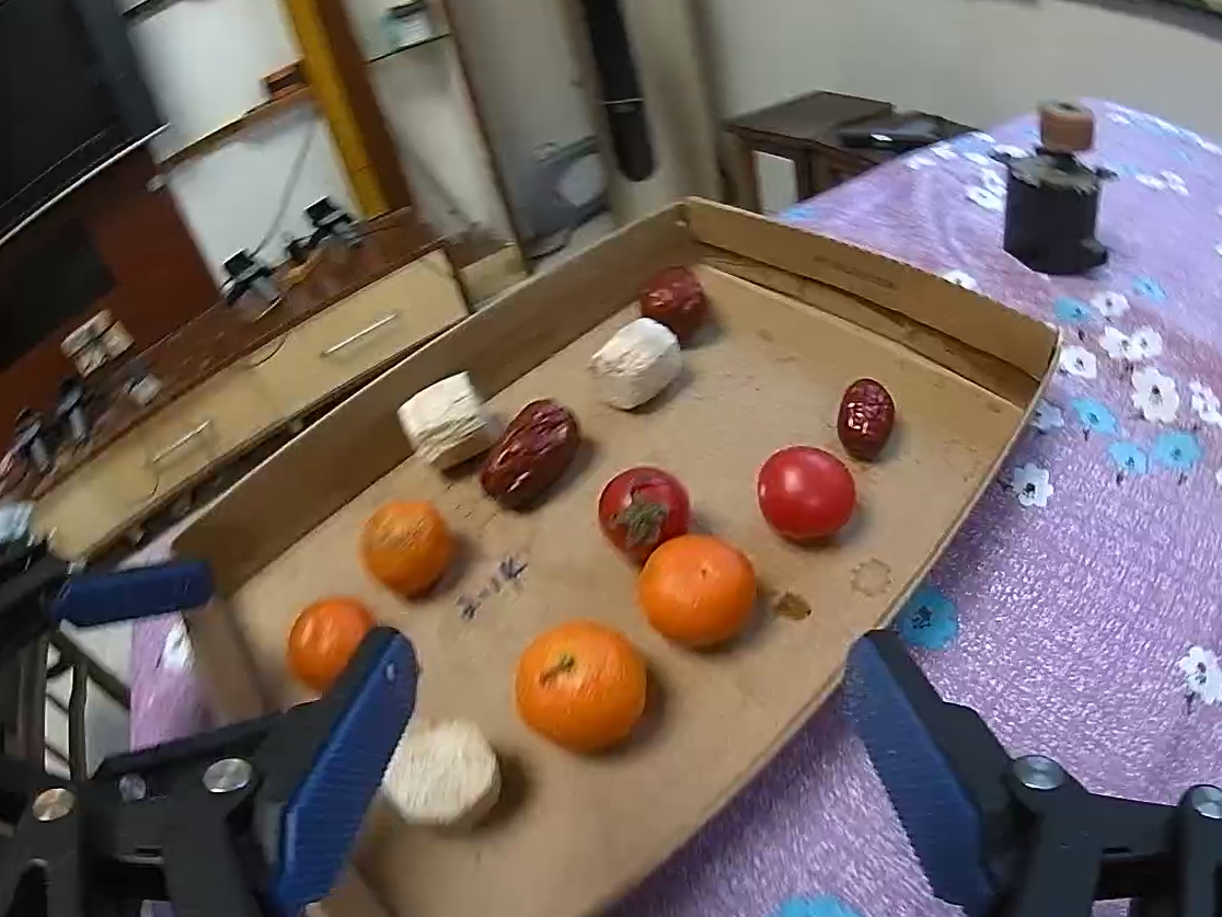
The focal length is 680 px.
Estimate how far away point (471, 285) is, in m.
1.967
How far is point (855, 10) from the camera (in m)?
1.319
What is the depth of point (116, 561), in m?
1.504
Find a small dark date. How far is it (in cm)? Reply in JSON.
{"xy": [540, 440], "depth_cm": 24.1}
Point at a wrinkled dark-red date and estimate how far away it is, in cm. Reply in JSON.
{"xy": [673, 297], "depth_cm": 28.5}
